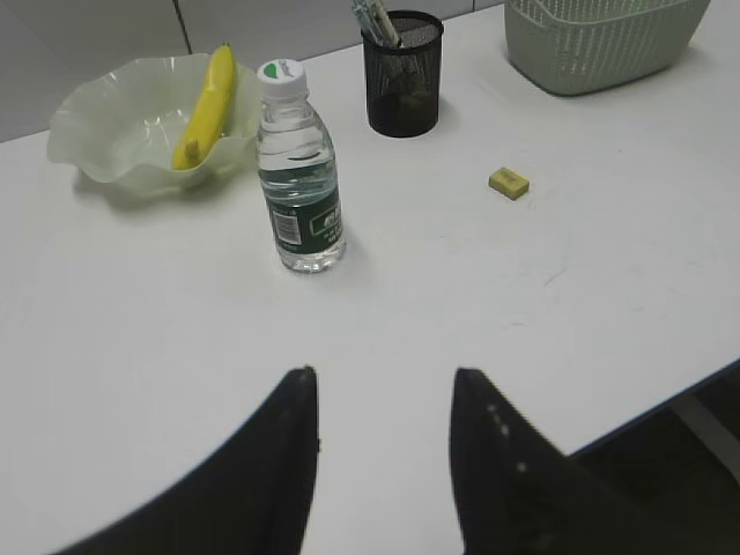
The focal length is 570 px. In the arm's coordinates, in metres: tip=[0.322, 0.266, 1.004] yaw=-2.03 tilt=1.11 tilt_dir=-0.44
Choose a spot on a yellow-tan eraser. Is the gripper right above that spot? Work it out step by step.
Yellow-tan eraser: pixel (507, 182)
Where the gripper would land: below the image
Gap right in the image ≈ 0.115 m
Gap up in the image ≈ 0.352 m
Image right, in the arm's axes = (cos(yaw), sin(yaw)) = (cos(-2.03), sin(-2.03)) = (-0.443, -0.896)
Image up, in the arm's axes = (-sin(yaw), cos(yaw)) = (0.896, -0.443)
Move = gap right × image right + gap up × image up = 0.115 × (-0.443, -0.896) + 0.352 × (0.896, -0.443) = (0.264, -0.259) m
New position = tip + move = (0.322, 0.266) + (0.264, -0.259) = (0.586, 0.007) m
Distance to move = √(0.264² + (-0.259)²) = 0.370 m
Lined up (within 0.02 m)? 0.370 ≥ 0.02, so no
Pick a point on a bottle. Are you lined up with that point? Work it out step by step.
Bottle: pixel (294, 143)
Where the gripper would land: below the image
Gap right in the image ≈ -0.060 m
Gap up in the image ≈ 0.264 m
Image right, in the arm's axes = (cos(yaw), sin(yaw)) = (cos(-2.03), sin(-2.03)) = (-0.443, -0.896)
Image up, in the arm's axes = (-sin(yaw), cos(yaw)) = (0.896, -0.443)
Move = gap right × image right + gap up × image up = -0.060 × (-0.443, -0.896) + 0.264 × (0.896, -0.443) = (0.263, -0.063) m
New position = tip + move = (0.322, 0.266) + (0.263, -0.063) = (0.585, 0.203) m
Distance to move = √(0.263² + (-0.063)²) = 0.270 m
Lined up (within 0.02 m)? 0.270 ≥ 0.02, so no
